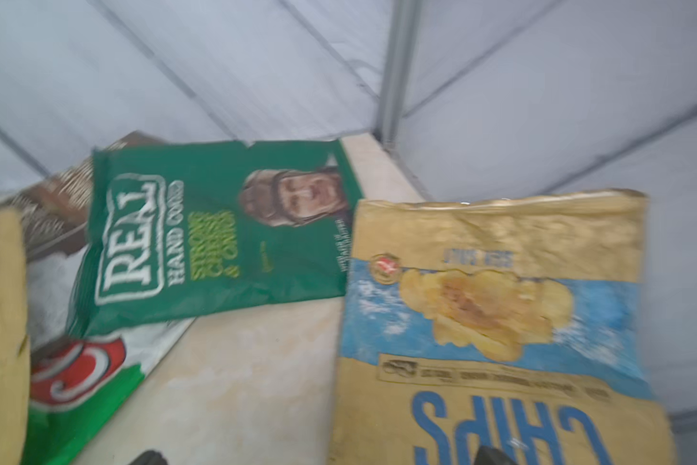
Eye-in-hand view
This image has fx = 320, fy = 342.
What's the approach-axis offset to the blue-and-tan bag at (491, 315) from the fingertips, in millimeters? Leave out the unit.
143
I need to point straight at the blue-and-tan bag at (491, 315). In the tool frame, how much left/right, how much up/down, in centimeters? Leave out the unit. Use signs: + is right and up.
12.6, -4.8
